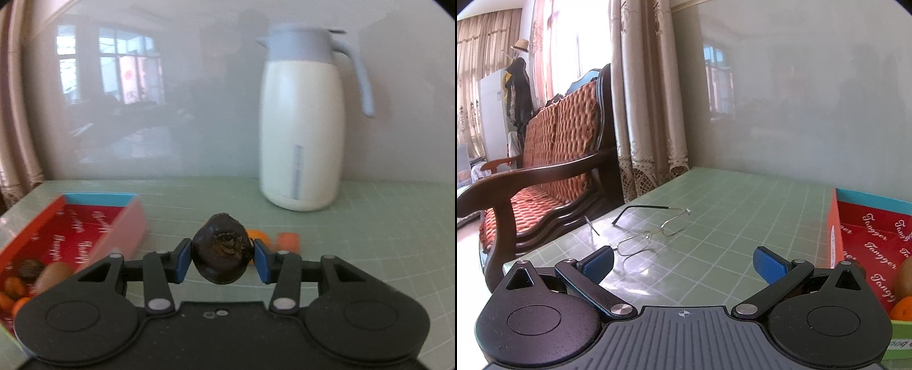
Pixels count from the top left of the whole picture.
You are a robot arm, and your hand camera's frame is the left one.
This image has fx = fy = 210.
- camera-to-white thermos jug at (301, 122) distance (millimetres): 238
- the kiwi at (53, 276) compared to the dark purple mangosteen at (222, 252), nearer: dark purple mangosteen
- the red box at (94, 225) distance from lens (millimetres): 302
- d(the white thermos jug at (301, 122), the spot at (221, 194)) (millimetres): 182
